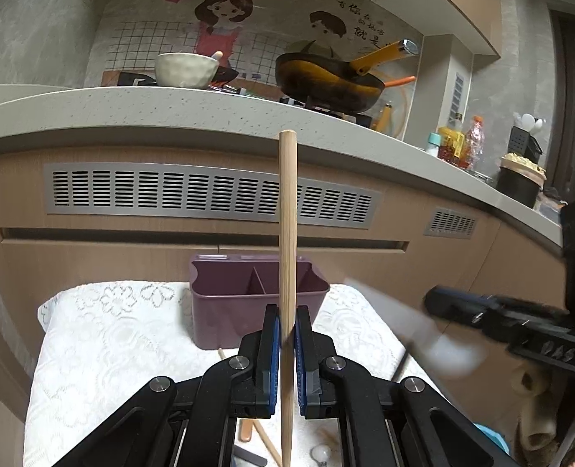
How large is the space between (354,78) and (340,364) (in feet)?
1.997

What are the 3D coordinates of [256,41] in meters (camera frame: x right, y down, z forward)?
(-0.109, -0.693, 0.729)

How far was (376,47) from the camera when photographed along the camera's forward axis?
86.1 cm

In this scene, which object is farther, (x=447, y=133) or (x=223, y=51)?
(x=447, y=133)

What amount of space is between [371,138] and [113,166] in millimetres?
403

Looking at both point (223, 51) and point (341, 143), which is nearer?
point (341, 143)

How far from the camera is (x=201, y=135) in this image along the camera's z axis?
1.076 feet

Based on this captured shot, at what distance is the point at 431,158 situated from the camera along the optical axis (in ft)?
1.494

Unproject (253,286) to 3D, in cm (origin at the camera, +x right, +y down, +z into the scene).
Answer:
(-5.0, 7.8, 37.2)

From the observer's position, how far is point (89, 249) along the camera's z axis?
0.329 m

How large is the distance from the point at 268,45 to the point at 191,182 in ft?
2.397

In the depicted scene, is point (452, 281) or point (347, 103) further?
point (452, 281)

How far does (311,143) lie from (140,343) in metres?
0.382

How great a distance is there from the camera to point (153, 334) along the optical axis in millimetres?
317

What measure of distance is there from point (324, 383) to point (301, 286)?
1.120ft

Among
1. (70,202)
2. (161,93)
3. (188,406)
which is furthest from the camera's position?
(70,202)

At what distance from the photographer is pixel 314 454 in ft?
0.682

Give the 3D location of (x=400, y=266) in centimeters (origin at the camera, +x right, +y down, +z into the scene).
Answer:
(28.9, 8.2, 60.9)

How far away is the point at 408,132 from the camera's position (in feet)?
3.492

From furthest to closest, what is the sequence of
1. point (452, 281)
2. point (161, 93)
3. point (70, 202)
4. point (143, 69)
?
point (452, 281), point (143, 69), point (70, 202), point (161, 93)

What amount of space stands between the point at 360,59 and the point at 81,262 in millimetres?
662

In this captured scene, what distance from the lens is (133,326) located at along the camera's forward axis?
0.315 m

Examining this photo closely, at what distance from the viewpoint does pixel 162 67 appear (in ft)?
1.044
